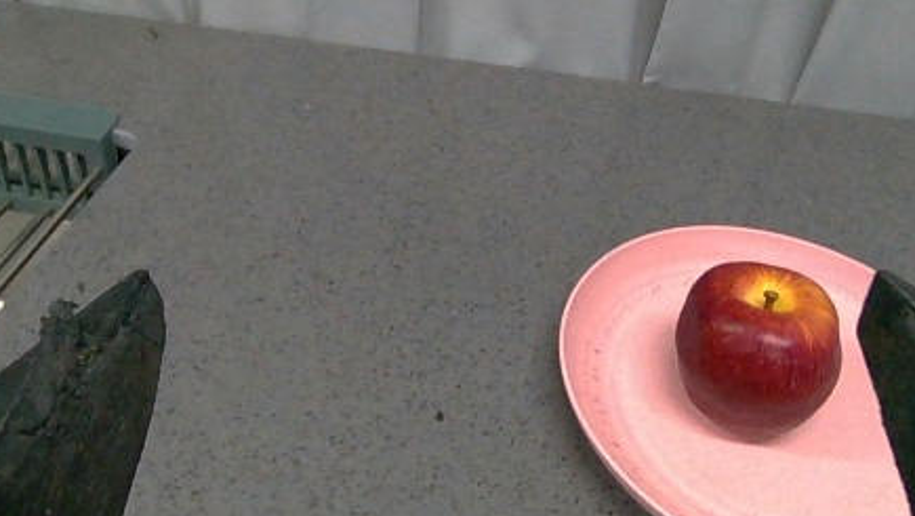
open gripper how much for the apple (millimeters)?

About 74 mm.

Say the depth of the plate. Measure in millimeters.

391 mm.

